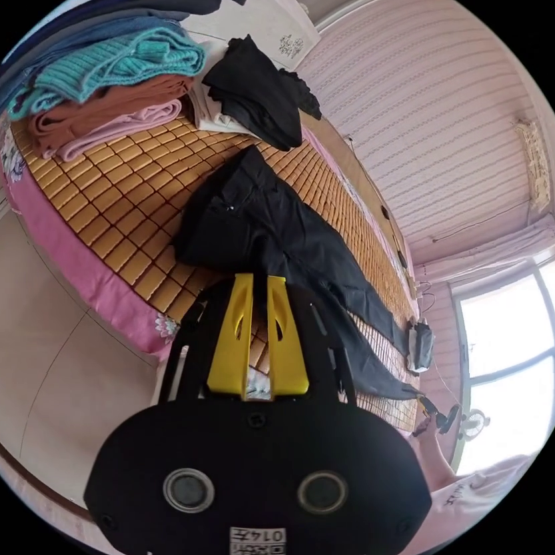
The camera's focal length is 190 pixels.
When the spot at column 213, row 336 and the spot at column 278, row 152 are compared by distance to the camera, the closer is the spot at column 213, row 336.
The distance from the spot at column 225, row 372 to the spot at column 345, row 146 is 1771 mm.
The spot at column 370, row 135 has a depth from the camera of 1321 mm.
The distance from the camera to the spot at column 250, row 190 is 297 mm.
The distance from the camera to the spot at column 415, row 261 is 2059 mm.
